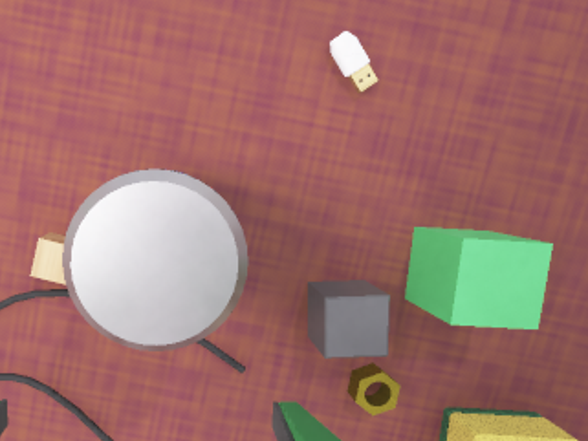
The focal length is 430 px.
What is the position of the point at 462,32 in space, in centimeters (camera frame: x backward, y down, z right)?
(-29.2, -11.2, 9.2)

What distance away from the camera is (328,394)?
299mm

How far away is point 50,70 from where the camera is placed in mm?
227

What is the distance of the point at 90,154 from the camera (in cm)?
23.9

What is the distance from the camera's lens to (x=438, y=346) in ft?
1.031

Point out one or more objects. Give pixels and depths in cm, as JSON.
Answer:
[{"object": "cube", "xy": [348, 319], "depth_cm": 25.6}, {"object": "plug", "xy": [352, 61], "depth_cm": 26.6}, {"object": "block", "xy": [50, 258], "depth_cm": 21.8}, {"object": "nut", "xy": [380, 396], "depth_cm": 30.2}, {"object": "can", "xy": [154, 260], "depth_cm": 14.0}]

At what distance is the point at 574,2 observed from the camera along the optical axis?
0.308 metres

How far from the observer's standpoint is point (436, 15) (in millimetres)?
287

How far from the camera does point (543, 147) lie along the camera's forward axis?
1.032 ft

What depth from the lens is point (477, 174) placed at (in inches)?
12.04
